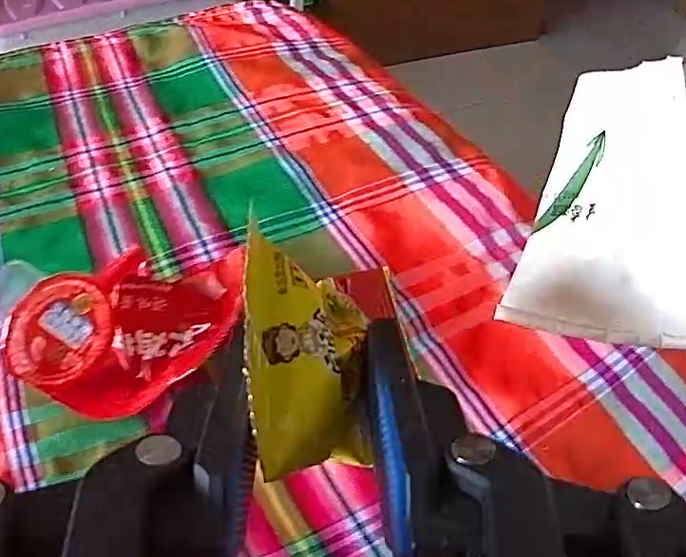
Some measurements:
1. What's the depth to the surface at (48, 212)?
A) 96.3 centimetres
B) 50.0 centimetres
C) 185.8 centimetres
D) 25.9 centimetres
D
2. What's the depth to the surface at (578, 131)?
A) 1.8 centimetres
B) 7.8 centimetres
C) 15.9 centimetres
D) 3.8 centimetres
C
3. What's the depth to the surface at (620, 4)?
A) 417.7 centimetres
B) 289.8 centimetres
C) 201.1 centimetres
C
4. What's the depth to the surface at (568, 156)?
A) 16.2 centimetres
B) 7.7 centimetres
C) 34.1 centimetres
A
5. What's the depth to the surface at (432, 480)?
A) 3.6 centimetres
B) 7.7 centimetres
B
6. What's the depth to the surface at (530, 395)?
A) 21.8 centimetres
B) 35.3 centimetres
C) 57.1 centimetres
A
